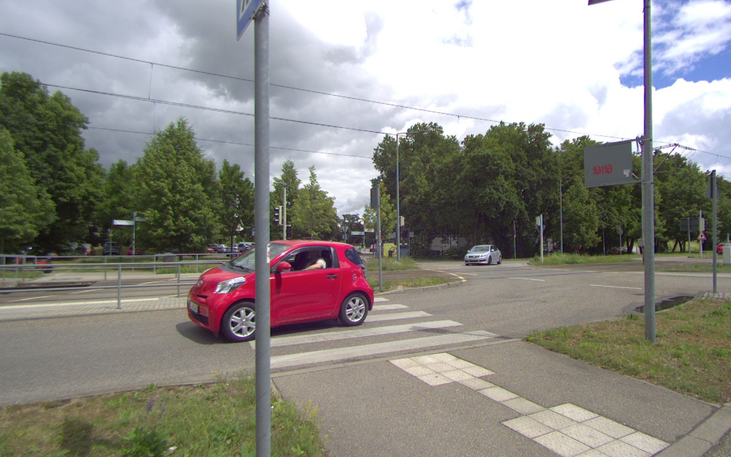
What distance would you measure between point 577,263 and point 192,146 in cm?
2517

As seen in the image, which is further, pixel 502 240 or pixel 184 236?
pixel 502 240

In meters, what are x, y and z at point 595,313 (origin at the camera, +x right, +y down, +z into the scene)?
(4.73, 1.68, 8.14)

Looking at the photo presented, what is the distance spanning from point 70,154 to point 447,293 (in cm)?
3203

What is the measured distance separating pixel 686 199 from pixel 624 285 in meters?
52.4

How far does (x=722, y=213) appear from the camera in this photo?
2148 inches

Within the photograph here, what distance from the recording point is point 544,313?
8.01 meters

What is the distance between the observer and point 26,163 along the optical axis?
74.5ft

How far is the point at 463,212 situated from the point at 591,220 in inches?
563

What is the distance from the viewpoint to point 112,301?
865 cm

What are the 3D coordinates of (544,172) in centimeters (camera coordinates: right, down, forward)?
(2161, -648, 4812)

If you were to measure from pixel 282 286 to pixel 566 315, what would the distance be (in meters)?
5.66

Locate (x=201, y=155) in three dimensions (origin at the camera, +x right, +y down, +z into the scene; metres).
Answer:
(-10.57, -4.52, 26.02)

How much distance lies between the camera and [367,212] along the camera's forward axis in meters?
29.5

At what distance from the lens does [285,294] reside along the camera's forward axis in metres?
6.45

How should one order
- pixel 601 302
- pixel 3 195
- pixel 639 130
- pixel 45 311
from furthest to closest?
1. pixel 3 195
2. pixel 601 302
3. pixel 45 311
4. pixel 639 130

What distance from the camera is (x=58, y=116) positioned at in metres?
29.9

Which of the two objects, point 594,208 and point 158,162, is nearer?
point 158,162

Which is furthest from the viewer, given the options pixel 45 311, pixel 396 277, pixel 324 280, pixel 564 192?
pixel 564 192

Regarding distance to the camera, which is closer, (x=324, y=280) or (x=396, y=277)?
(x=324, y=280)

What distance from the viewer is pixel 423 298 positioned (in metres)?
9.82

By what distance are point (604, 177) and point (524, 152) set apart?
1899 inches

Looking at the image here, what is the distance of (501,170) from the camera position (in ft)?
143
